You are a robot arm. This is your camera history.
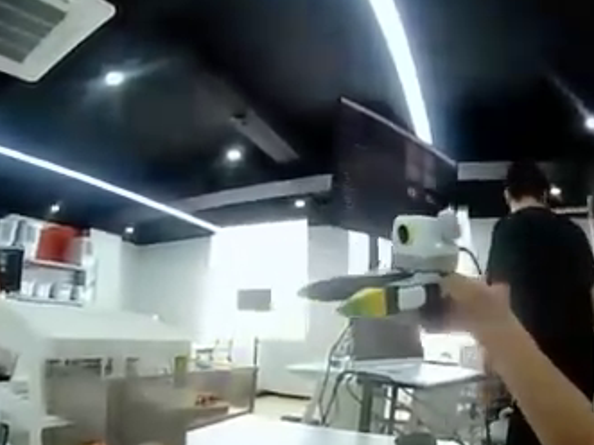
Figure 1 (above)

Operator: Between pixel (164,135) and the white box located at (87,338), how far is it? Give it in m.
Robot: Around 3.68 m
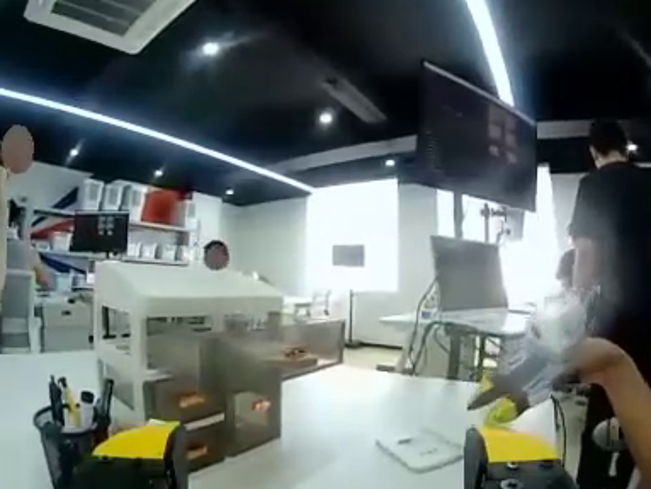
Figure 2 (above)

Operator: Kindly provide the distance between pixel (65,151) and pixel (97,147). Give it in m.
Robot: Around 0.49 m
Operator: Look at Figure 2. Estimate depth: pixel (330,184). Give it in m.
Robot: Around 5.71 m
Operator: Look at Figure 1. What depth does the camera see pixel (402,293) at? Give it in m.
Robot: Around 0.39 m
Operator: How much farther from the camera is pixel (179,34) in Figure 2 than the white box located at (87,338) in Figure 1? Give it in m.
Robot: 2.10 m
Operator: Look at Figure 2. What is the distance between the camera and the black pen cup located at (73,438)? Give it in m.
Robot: Around 0.24 m
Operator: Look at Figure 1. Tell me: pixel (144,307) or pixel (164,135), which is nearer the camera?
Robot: Pixel (164,135)
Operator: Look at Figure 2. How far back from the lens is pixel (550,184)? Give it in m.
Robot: Around 4.08 m
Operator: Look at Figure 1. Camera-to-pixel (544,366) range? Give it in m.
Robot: Around 0.37 m
